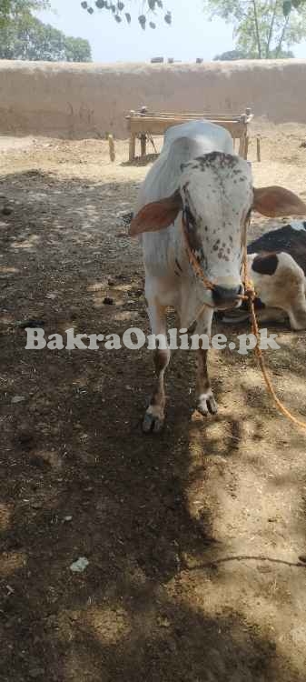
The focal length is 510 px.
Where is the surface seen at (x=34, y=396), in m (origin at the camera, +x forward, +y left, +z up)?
(3.50, 0.81, -0.38)

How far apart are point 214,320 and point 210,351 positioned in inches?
23.6

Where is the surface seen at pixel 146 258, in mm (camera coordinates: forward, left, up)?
(3139, 39, 505)

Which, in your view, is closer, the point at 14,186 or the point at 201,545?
the point at 201,545

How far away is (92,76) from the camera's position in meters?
16.2

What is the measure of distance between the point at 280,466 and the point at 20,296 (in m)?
2.97

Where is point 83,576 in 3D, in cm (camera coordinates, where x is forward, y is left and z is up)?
(232, 31, -107)

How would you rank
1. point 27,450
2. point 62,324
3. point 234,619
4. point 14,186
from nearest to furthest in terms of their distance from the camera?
point 234,619, point 27,450, point 62,324, point 14,186

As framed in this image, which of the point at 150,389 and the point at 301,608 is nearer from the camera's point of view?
the point at 301,608

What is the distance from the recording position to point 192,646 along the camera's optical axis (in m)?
2.06

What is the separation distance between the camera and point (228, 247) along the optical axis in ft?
7.23

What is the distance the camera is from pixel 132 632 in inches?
82.6

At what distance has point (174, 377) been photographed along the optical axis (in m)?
3.81

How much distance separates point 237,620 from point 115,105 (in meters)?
16.6

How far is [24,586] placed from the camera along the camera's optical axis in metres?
2.26

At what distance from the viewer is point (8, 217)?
700 cm

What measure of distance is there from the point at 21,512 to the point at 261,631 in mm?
1279

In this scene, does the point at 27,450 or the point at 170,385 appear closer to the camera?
the point at 27,450

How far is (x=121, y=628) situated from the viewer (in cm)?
211

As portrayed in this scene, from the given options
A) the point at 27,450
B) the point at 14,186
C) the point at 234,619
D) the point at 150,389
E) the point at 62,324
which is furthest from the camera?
the point at 14,186

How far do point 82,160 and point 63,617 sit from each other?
10.8 metres

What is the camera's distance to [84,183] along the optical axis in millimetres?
9172

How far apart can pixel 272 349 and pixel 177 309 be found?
1458 mm
